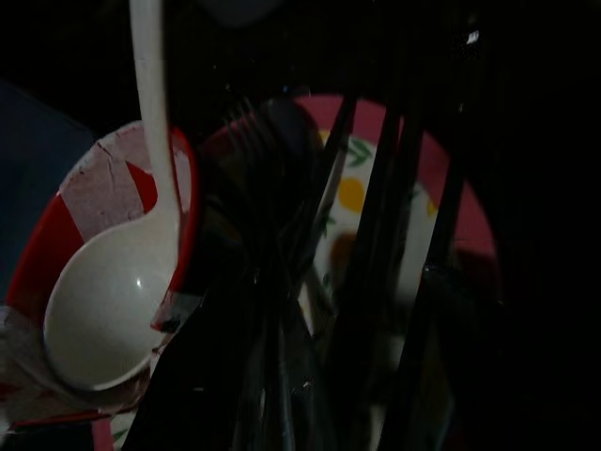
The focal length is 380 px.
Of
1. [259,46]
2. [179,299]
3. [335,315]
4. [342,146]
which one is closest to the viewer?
[179,299]

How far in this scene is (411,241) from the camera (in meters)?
0.148

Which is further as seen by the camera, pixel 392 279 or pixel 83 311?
pixel 83 311

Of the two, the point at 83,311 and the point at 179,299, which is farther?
the point at 83,311

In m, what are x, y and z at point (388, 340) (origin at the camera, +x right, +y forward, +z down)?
(0.030, 0.135, 0.042)

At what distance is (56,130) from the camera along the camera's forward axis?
0.297 m

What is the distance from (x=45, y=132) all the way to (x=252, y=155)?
18.9 cm

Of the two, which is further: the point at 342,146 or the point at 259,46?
the point at 259,46

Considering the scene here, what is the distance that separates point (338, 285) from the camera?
0.519 ft

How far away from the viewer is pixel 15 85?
11.30 inches

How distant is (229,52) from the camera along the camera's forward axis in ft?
0.933

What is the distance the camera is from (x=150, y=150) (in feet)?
0.500

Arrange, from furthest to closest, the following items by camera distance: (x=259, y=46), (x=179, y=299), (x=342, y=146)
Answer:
(x=259, y=46) > (x=342, y=146) > (x=179, y=299)

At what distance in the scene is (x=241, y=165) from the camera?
0.685ft

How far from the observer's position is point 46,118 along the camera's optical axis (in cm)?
29.6

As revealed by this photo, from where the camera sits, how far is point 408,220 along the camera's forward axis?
0.497ft

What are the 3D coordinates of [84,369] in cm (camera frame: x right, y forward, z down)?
(-9.9, 17.2, 6.7)

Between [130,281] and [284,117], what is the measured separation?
0.375ft

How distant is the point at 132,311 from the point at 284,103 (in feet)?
0.428

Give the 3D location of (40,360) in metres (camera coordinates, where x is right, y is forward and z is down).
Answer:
(-0.120, 0.174, 0.063)

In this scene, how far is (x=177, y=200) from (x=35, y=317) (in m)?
0.098

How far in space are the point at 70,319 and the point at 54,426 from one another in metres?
0.052

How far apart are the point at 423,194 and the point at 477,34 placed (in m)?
0.095
